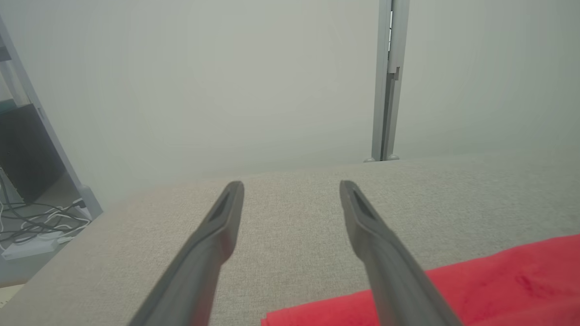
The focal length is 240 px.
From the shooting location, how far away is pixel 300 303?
201 millimetres

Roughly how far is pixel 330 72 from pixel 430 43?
0.888ft

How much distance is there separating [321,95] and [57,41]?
0.705 meters

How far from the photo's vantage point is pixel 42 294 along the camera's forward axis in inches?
9.91

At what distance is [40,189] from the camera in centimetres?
127.7

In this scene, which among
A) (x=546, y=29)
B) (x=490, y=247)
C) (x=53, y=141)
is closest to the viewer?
(x=490, y=247)

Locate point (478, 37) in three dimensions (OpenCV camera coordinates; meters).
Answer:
(0.495, -0.329, 0.606)

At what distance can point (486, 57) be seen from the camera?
0.624 meters

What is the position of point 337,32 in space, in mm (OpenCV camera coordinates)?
(121, -330, 609)

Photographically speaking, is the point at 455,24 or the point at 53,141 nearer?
the point at 455,24

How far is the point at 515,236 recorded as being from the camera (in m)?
0.237

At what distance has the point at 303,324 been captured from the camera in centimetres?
16.9

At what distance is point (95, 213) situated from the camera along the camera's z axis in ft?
2.734

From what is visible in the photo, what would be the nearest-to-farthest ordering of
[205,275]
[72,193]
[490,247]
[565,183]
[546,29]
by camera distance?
[205,275], [490,247], [565,183], [546,29], [72,193]

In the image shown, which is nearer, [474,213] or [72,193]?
[474,213]

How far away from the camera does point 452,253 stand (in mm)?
225

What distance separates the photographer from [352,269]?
22.4 cm

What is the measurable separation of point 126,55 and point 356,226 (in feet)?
2.525

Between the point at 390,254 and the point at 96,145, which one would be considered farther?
the point at 96,145

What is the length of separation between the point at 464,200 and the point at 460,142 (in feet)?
1.755

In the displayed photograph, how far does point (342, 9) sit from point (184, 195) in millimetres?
561

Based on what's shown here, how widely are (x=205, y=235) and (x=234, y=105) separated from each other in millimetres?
647

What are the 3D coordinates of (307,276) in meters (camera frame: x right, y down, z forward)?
(0.017, 0.108, 0.224)
